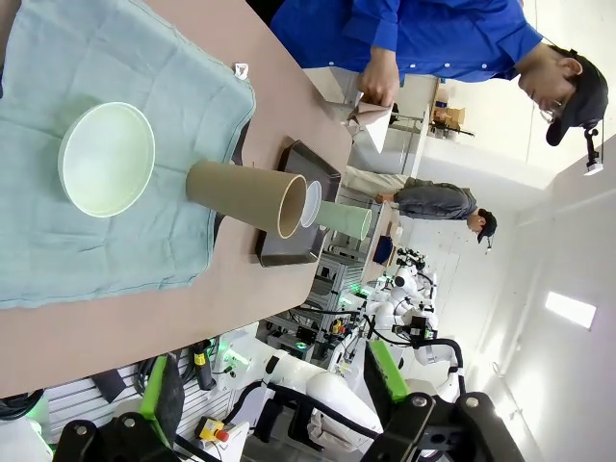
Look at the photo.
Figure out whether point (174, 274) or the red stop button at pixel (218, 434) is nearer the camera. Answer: point (174, 274)
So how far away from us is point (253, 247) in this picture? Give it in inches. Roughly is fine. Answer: 29
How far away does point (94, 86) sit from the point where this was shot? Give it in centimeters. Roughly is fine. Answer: 30
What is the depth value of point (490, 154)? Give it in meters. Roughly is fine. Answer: 3.91
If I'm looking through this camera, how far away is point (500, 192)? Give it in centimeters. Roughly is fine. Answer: 423
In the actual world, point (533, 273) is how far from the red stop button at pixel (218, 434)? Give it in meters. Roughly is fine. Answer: 4.36
